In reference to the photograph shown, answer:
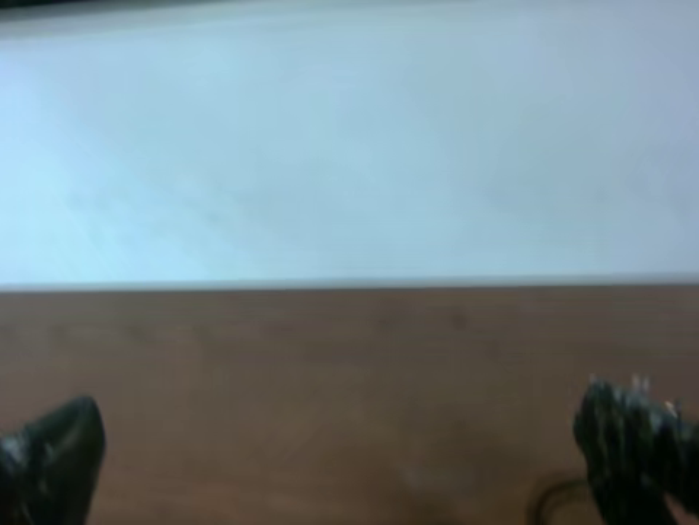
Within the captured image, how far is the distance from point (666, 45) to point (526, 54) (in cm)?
14.9

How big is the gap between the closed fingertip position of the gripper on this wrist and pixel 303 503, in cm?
35.0

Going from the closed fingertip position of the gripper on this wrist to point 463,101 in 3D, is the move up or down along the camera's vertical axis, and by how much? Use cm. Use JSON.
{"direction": "up", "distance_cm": 22.4}

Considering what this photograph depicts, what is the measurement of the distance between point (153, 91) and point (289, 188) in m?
0.203

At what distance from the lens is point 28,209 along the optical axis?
64.9 centimetres

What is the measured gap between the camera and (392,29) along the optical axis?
526 millimetres

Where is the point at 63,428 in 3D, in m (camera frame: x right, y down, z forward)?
(-0.052, 0.030, 0.084)

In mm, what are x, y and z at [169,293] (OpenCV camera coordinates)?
(-263, 46, 679)

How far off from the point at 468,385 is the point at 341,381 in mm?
136

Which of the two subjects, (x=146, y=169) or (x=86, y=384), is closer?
(x=86, y=384)

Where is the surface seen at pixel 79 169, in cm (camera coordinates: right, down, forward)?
(-36.4, -12.5, 61.7)

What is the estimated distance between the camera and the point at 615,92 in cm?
55.2

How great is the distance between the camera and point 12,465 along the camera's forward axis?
0.070 metres

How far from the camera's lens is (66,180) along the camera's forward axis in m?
0.625

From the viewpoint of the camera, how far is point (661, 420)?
74 millimetres

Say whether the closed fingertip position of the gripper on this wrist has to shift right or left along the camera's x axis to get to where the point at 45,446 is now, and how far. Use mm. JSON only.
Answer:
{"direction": "left", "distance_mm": 47}

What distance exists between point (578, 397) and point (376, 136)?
36.6 cm

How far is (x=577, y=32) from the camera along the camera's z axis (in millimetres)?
524

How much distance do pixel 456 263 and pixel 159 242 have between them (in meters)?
0.422

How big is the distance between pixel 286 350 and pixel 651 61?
20.79 inches

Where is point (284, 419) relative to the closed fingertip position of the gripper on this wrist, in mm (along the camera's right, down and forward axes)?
(-62, 125, 383)

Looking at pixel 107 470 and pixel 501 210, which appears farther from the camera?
pixel 501 210

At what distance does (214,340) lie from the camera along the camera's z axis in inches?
23.04

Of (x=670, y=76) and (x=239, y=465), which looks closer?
(x=239, y=465)

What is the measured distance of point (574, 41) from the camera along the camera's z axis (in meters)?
0.528

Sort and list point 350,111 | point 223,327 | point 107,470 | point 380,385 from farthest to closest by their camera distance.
point 223,327 > point 350,111 > point 380,385 > point 107,470

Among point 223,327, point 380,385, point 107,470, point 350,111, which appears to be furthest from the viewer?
point 223,327
